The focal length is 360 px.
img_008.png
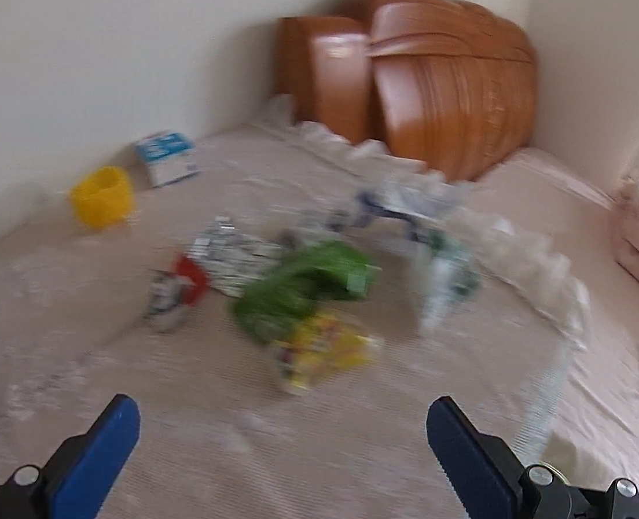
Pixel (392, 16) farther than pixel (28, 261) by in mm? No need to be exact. About 241 mm.
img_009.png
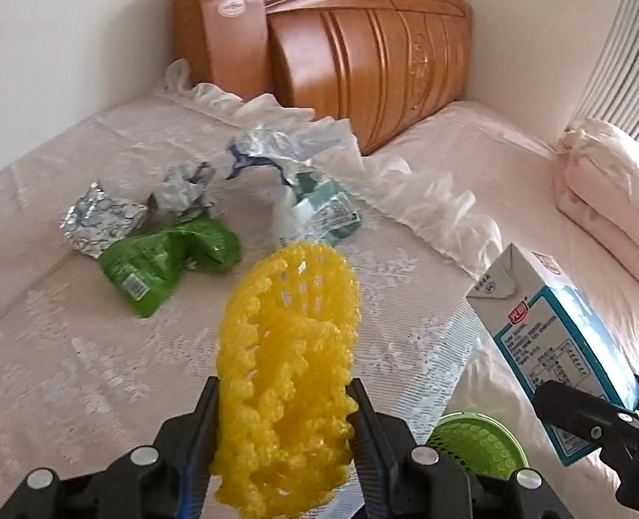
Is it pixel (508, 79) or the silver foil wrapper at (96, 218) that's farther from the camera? Pixel (508, 79).
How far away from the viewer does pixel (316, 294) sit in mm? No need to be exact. About 122 mm.
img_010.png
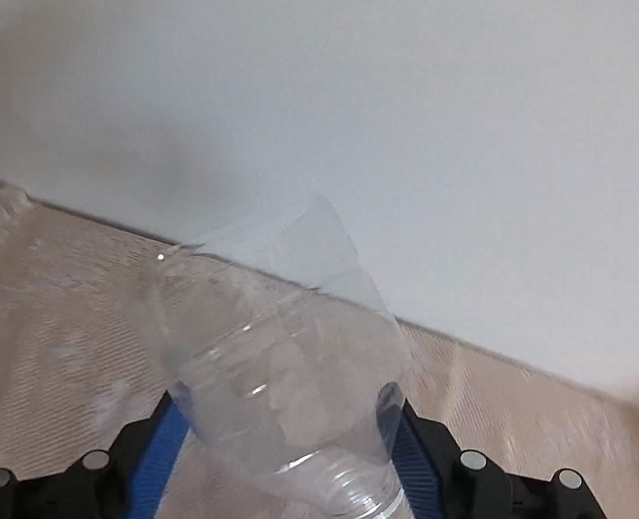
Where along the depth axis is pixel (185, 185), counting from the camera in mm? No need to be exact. About 186 mm.
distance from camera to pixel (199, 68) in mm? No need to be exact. About 141 mm.
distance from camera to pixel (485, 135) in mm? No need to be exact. About 135 mm.
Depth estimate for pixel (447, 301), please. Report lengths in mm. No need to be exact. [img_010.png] About 198 mm.
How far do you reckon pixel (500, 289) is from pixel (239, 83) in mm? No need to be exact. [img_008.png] About 498 mm.
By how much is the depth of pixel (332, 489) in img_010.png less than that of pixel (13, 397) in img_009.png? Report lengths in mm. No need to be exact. 68 mm.
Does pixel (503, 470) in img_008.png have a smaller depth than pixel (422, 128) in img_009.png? Yes.
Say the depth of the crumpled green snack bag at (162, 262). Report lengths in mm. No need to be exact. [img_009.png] About 260 mm.
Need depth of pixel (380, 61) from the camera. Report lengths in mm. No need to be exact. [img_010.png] About 126 mm.
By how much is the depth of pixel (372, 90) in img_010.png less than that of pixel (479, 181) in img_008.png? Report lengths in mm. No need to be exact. 991 mm.
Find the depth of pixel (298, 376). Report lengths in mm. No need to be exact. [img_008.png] About 231 mm.
